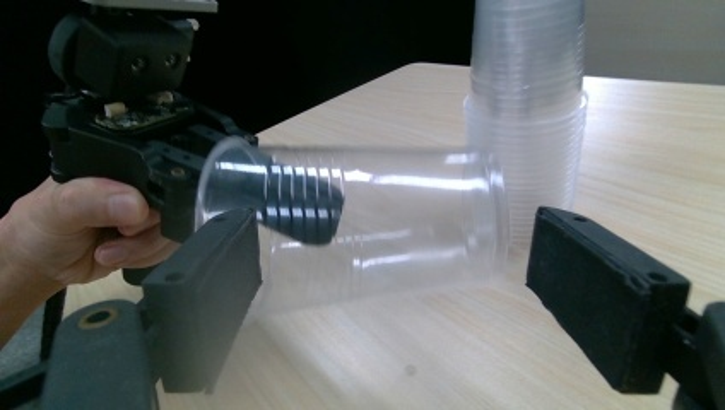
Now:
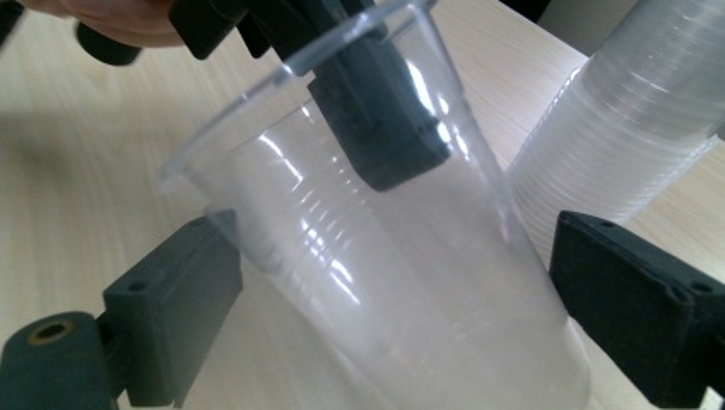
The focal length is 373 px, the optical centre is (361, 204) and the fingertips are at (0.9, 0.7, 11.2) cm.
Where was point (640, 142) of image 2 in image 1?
[536, 126]
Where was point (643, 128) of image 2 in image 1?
[532, 116]
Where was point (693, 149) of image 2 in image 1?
[578, 107]
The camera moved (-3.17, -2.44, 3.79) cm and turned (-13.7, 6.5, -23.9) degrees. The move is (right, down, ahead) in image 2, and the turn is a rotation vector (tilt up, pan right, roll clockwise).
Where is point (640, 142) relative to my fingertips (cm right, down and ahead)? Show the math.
Same point in image 1: (536, 126)
Lens distortion: small
Without the rotation = (536, 126) rotated by (13.7, -6.5, 23.9) degrees = (530, 108)
Shift in x = 530 - 640 = -110 px
Pixels from centre = 530 - 361 = 169 px
Depth = (focal length * move right - pixels from centre * move ahead) / shift = (373 * (-3.17) - 169 * 3.79) / (-110) = (-1182.41 - 640.51) / (-110) = -1822.92 / (-110) = 16.6 cm
Right of the camera ≈ 12.6 cm
Down from the camera ≈ -2.8 cm
From the fingertips = (right, down, depth) - fingertips = (12.6, -2.8, 16.6) - (0.9, 0.7, 11.2) = (11.7, -3.5, 5.4) cm
If I closed now, would that point be between the fingertips? no
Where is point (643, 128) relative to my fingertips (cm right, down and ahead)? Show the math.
Same point in image 1: (532, 116)
Lens distortion: small
Without the rotation = (532, 116) rotated by (13.7, -6.5, 23.9) degrees = (532, 97)
Shift in x = 532 - 643 = -111 px
Pixels from centre = 532 - 361 = 171 px
Depth = (focal length * move right - pixels from centre * move ahead) / shift = (373 * (-3.17) - 171 * 3.79) / (-111) = (-1182.41 - 648.09) / (-111) = -1830.5 / (-111) = 16.5 cm
Right of the camera = (x - centre x) * depth / focal length = (643 - 361) * 16.5 / 373 = 12.5 cm
Down from the camera = (y - centre y) * depth / focal length = (128 - 204) * 16.5 / 373 = -3.4 cm
From the fingertips = (right, down, depth) - fingertips = (12.5, -3.4, 16.5) - (0.9, 0.7, 11.2) = (11.6, -4.1, 5.3) cm
If I closed now, would that point be between the fingertips? no
